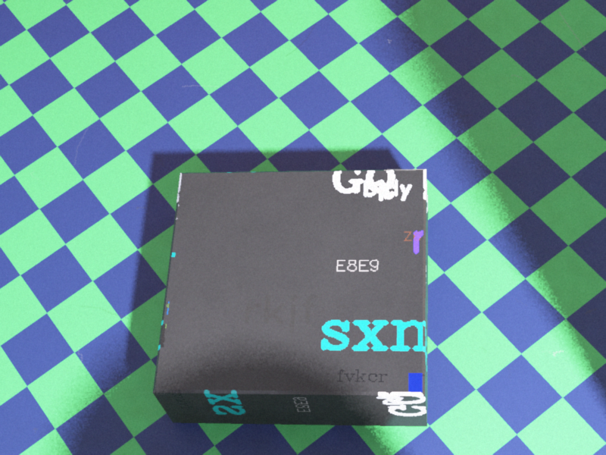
(1) What's the z-distance of the surface at (229, 187) from the camera?
Solution: approx. 37.0 centimetres
(2) Estimate the camera's range to the box at (297, 299).
Solution: approx. 34.8 centimetres
(3) What distance separates the surface at (335, 412) from the box at (297, 299)?
Solution: approx. 3.6 centimetres
